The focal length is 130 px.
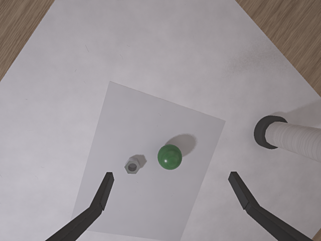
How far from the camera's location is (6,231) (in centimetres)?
30.1

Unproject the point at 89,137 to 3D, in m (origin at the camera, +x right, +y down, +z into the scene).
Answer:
(-0.161, 0.038, 0.296)

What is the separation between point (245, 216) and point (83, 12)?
66.4 cm

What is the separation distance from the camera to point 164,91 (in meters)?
0.305

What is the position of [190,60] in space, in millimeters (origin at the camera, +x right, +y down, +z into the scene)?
(69, -139, 304)

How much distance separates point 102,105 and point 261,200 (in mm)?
529

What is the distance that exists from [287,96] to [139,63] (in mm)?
401

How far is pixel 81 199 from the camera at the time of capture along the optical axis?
1.031 ft

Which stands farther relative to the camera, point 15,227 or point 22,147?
point 15,227

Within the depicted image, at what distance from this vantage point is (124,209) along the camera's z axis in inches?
13.19

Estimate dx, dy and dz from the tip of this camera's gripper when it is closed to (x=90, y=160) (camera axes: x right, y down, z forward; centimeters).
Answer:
(-17.2, 4.4, 18.7)

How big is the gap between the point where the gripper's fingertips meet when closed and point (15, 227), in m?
0.437

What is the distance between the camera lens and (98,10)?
0.860 feet

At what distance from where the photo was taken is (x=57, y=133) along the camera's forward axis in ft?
0.935

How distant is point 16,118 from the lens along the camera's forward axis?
269mm

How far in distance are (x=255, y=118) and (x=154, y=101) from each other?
27.6 cm

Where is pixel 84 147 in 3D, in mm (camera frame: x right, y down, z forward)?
(-172, 62, 298)

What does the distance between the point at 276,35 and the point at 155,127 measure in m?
1.265

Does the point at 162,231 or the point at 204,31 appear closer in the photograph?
the point at 204,31

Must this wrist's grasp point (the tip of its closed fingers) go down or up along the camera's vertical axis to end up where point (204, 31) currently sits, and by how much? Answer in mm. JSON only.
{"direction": "up", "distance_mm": 251}

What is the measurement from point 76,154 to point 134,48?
0.269m

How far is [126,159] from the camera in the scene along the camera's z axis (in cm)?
31.6

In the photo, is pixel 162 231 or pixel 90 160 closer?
pixel 90 160

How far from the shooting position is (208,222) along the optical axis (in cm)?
38.2
